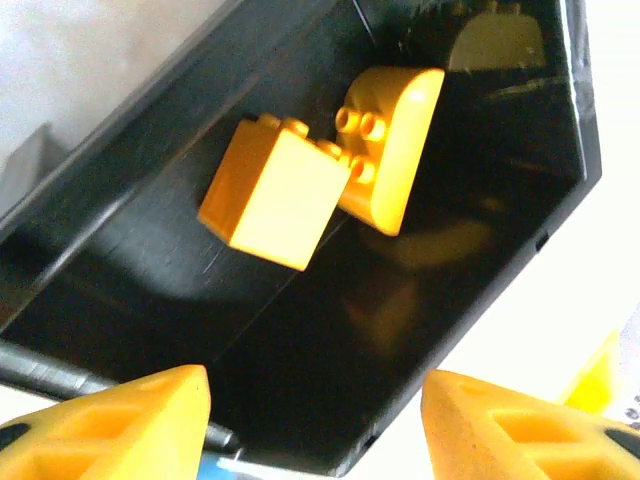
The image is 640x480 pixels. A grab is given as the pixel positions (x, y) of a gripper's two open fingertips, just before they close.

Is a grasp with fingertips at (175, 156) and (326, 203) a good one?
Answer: Yes

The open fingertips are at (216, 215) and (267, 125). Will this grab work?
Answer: No

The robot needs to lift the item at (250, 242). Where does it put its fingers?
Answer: [[225, 259], [291, 87]]

